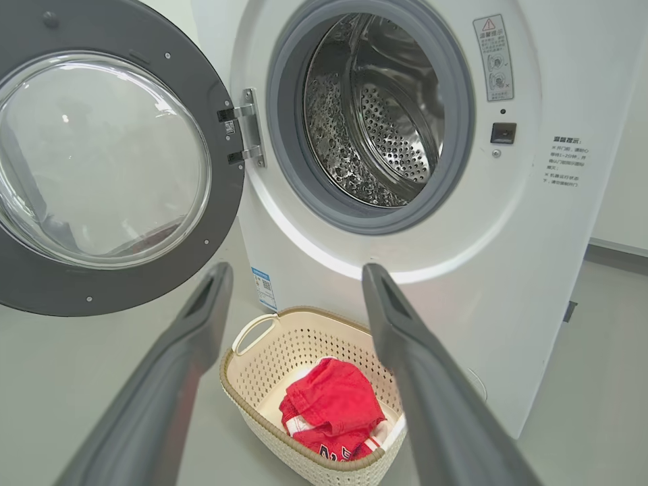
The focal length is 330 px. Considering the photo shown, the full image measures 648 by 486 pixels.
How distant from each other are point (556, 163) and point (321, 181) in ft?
1.093

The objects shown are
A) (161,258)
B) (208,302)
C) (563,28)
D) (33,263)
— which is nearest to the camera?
(208,302)

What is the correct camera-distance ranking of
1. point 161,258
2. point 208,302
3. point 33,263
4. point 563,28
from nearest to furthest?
point 208,302, point 563,28, point 33,263, point 161,258

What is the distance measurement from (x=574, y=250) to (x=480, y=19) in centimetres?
24.1

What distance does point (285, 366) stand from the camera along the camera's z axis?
60.9 cm

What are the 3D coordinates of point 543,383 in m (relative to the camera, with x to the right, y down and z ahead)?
(0.385, 0.248, 0.601)

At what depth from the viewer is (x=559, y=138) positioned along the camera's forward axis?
1.062 feet

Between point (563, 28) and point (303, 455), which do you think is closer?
point (563, 28)

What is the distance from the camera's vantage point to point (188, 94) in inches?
18.96

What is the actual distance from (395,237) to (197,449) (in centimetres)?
47.4

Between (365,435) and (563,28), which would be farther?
(365,435)

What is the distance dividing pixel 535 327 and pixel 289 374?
406 mm

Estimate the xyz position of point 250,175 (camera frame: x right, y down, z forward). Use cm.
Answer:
(-13.8, -12.5, 60.9)

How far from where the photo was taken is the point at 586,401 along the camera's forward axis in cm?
56.1

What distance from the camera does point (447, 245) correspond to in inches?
17.56

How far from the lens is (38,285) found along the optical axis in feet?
1.257

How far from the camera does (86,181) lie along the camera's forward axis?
15.50 inches

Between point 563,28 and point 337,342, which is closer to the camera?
point 563,28

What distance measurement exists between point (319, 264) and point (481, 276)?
0.828ft

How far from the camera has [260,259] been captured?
2.271 feet

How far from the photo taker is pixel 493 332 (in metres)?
0.437

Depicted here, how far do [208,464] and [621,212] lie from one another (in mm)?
994

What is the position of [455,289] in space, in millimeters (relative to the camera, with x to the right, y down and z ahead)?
(167, 61, 444)
